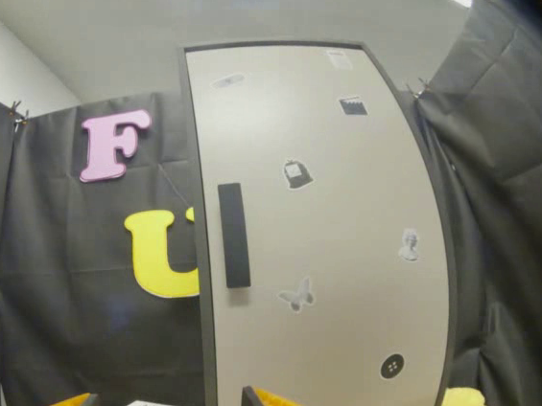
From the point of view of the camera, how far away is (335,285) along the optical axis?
0.407 metres

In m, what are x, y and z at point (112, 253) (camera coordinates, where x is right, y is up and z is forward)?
(-0.549, -0.193, 0.952)

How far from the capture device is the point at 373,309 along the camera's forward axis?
15.70 inches

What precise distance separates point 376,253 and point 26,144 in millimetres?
1432

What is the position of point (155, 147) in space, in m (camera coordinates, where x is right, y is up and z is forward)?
(-0.439, 0.260, 1.141)

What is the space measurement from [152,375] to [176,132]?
1.061 m

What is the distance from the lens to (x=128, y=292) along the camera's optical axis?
0.910m

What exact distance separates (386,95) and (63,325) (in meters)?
1.239

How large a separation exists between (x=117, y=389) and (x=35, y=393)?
0.372 m

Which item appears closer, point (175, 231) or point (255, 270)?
point (255, 270)

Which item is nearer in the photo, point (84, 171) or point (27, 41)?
point (84, 171)

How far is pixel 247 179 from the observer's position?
0.452 metres

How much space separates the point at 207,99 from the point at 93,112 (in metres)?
0.983

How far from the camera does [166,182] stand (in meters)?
1.085

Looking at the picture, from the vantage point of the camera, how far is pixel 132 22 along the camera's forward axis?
6.217 ft

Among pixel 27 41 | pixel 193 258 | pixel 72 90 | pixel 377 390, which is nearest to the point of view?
pixel 377 390

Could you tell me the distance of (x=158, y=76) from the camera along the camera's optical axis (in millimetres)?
2598

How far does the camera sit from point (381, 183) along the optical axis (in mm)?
474

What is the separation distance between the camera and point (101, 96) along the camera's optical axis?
2.684 metres

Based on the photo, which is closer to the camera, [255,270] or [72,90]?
[255,270]

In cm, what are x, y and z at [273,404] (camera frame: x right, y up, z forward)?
(0.9, -10.4, 11.5)

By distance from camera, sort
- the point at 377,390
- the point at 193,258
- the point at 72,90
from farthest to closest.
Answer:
the point at 72,90 > the point at 193,258 > the point at 377,390

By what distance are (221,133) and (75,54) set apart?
2594mm
